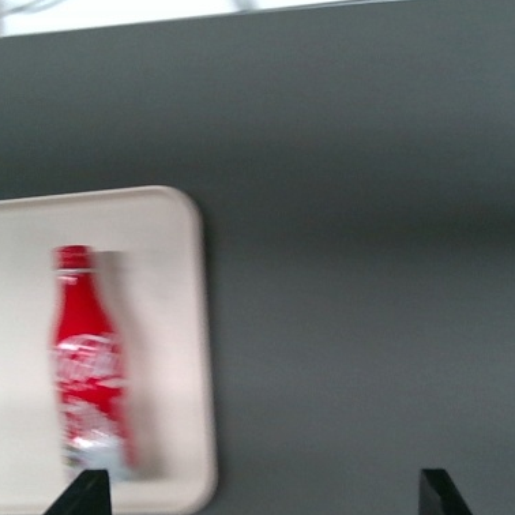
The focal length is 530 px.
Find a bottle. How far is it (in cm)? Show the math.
Pixel: (87, 349)
Edges: (54, 367), (123, 359)
Span in pixels = √((123 − 54)² + (367 − 359)²) = 69 px
Actual span ≈ 5.2 cm
Distance = focal length × actual span ÷ span in pixels = 530 × 5.2 ÷ 69 = 39.9 cm
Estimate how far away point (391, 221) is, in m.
0.421
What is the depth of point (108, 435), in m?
0.410
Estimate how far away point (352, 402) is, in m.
0.423
